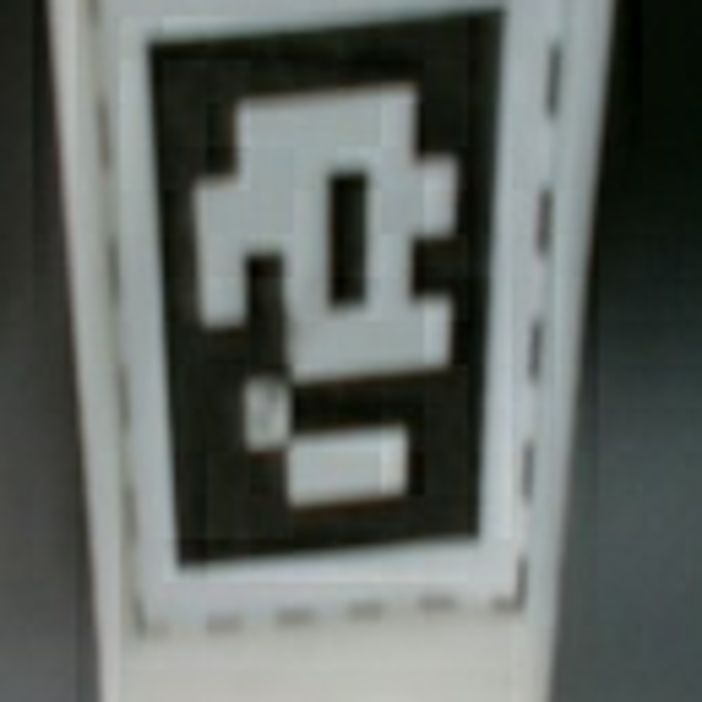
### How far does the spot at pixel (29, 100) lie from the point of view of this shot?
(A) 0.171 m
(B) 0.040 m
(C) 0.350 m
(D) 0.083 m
(D)

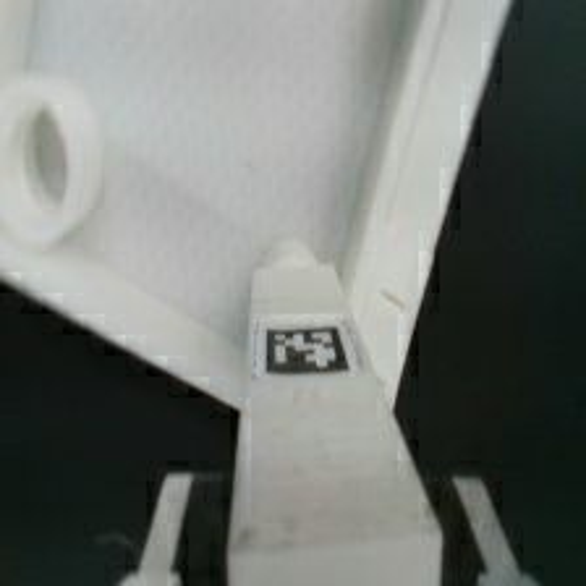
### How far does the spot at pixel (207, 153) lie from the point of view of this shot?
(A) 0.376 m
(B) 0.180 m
(B)

